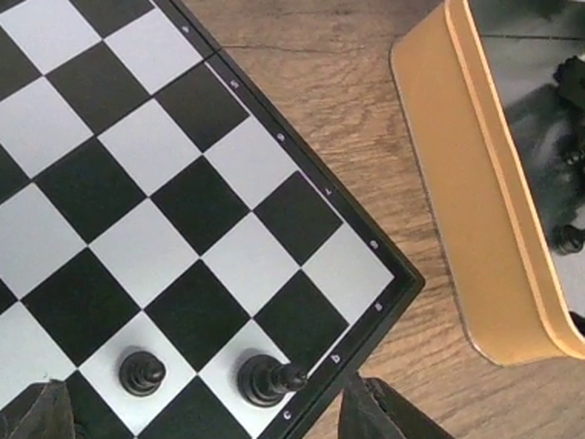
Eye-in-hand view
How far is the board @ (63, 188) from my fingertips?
0.151 m

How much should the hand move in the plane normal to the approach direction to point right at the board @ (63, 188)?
left by 0.054 m, down by 0.022 m

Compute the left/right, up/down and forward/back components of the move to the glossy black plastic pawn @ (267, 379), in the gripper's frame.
right by 0.022 m, down by 0.080 m, forward by 0.098 m

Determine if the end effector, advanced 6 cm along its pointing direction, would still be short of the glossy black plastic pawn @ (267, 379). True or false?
true

